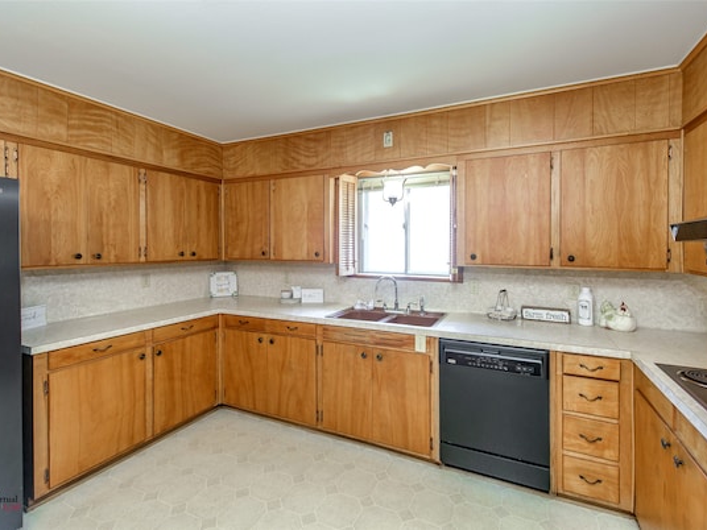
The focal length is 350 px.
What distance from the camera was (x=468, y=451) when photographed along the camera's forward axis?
7.63 feet

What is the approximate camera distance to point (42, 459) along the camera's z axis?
2156 mm

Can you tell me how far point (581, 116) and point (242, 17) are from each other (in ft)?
7.05

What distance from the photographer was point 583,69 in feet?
7.05

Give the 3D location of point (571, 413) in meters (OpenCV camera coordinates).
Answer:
(1.30, 0.88, 2.06)

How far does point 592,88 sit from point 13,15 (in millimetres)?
3248

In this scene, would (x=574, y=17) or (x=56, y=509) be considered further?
(x=56, y=509)

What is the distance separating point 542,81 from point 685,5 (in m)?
0.78

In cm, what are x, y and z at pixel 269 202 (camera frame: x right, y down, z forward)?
(-83, -63, 356)

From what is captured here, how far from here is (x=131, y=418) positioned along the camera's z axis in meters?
2.62

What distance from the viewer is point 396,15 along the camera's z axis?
1.70 meters

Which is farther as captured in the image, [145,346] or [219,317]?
[219,317]

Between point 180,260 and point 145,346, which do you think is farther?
point 180,260

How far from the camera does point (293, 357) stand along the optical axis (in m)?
3.00

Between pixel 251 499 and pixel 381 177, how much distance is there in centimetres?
272

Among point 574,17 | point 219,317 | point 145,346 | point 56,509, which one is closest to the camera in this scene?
point 574,17

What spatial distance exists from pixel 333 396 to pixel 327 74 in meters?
2.35

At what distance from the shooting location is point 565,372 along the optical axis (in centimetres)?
206

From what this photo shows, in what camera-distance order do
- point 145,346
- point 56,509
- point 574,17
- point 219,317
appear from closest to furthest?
point 574,17, point 56,509, point 145,346, point 219,317

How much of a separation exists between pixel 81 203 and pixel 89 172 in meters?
0.25

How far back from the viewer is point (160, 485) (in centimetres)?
231

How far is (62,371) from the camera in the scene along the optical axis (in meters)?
2.24

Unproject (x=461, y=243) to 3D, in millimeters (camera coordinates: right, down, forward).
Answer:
(839, -168, 2712)
